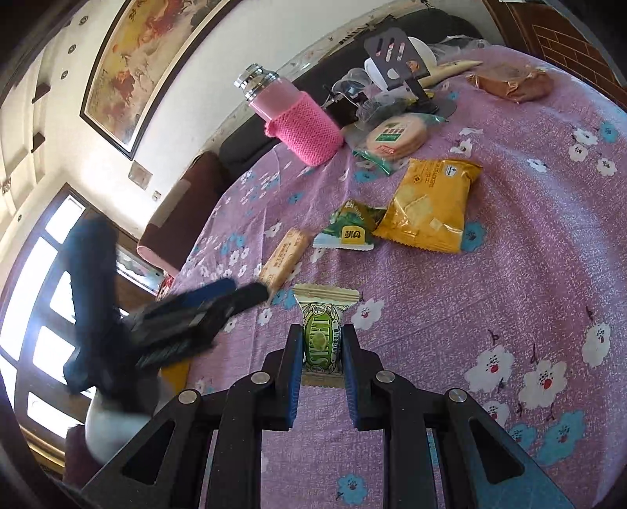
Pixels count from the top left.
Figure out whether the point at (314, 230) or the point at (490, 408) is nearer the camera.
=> point at (490, 408)
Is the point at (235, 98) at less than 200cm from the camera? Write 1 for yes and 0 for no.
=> 1
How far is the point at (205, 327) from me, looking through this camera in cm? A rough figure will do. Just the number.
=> 12
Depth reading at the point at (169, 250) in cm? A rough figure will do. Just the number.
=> 127
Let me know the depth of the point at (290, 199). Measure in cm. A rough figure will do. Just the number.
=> 33
